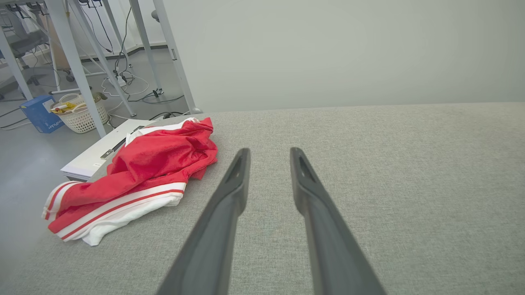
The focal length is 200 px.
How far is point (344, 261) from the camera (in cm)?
5.8
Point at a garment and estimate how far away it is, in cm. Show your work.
Position in the image: (166, 154)
Edge pixels: (118, 151), (148, 212)
Apparent size = √((148 − 118)² + (212 − 151)²) = 68 px
True size ≈ 8.8 cm
Distance from the camera = focal length × true size / apparent size = 200 × 8.8 / 68 = 25.9 cm
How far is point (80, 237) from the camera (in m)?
0.237
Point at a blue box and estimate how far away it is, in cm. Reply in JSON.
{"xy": [46, 121], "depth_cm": 116.8}
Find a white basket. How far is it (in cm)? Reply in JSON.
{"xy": [77, 120], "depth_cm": 110.1}
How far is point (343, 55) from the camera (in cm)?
58.1
